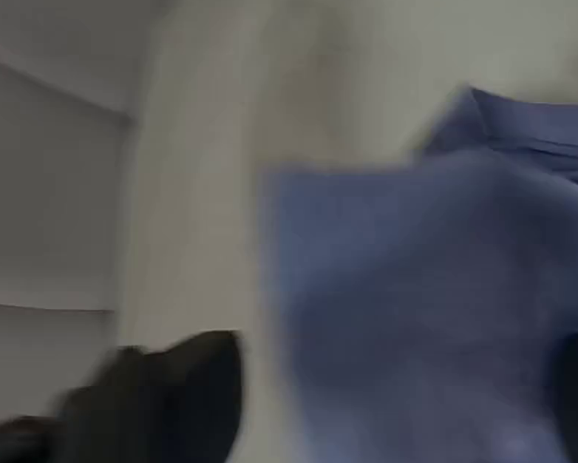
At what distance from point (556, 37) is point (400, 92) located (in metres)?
0.083

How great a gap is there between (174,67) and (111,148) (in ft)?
0.296

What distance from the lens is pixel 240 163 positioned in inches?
10.77

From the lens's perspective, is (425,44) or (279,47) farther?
(279,47)

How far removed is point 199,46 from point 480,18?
0.238 m

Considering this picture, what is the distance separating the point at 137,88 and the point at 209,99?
0.085m

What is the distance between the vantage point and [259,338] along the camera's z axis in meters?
0.251

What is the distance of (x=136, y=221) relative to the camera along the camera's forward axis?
0.358 metres

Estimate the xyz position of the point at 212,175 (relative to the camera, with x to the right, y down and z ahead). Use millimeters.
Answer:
(-54, -37, 293)

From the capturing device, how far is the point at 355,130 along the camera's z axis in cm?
21.7

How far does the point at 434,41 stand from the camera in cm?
18.8

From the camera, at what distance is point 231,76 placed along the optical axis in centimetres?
29.2

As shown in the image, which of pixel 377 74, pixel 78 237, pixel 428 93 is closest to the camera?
pixel 428 93

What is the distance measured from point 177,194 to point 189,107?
68 millimetres

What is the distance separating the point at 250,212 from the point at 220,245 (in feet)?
0.112

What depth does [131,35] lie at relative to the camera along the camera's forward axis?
329 millimetres

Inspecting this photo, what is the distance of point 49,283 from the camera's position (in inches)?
11.84

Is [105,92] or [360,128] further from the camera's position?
[105,92]

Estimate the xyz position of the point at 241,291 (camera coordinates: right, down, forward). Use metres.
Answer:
(-0.030, 0.037, 0.263)

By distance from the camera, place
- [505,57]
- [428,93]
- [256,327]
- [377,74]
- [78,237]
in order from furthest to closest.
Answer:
[78,237]
[256,327]
[377,74]
[428,93]
[505,57]

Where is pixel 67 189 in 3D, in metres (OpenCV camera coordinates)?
(-0.175, -0.025, 0.307)

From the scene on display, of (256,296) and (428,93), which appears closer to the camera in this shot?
(428,93)

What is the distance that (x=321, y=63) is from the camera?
0.237 metres
